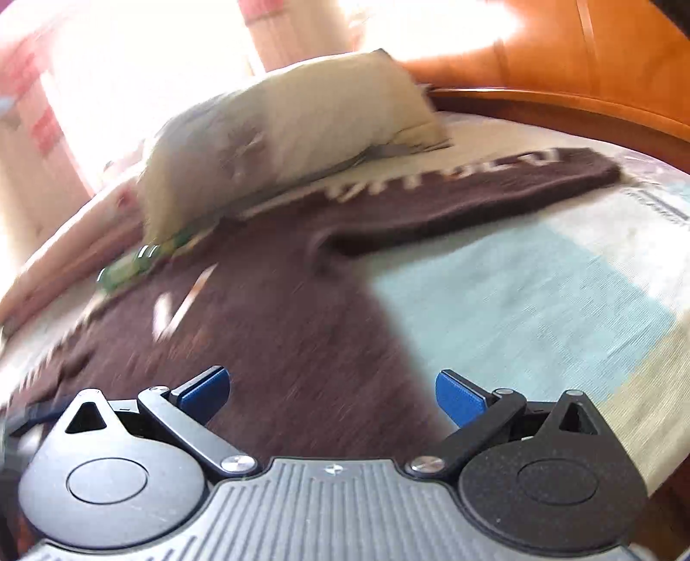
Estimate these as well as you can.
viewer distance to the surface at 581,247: 21.5 centimetres
